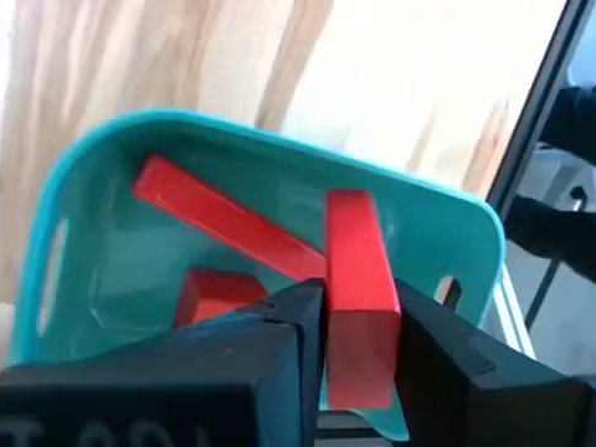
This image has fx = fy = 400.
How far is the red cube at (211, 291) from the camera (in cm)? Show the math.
Actual size: about 3.2 cm
Opposite edges: (180, 300), (255, 279)
Size in the image = sqrt((255 - 180)^2 + (300 - 279)^2) = 78 px
Distance from the camera = focal length * actual size / size in the image = 400 * 3.2 / 78 = 16.4 cm
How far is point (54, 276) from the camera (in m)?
0.143
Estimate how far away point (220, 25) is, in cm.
14.9
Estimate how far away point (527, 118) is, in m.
0.230
